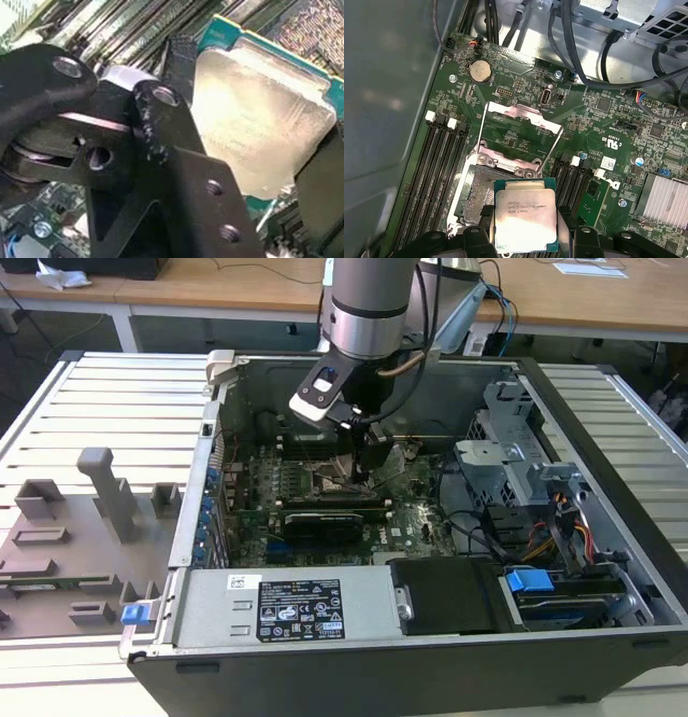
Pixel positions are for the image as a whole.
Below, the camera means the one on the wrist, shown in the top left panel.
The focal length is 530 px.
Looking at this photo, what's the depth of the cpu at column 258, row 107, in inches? 5.5 in
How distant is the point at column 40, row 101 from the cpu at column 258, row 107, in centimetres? 6.5 cm
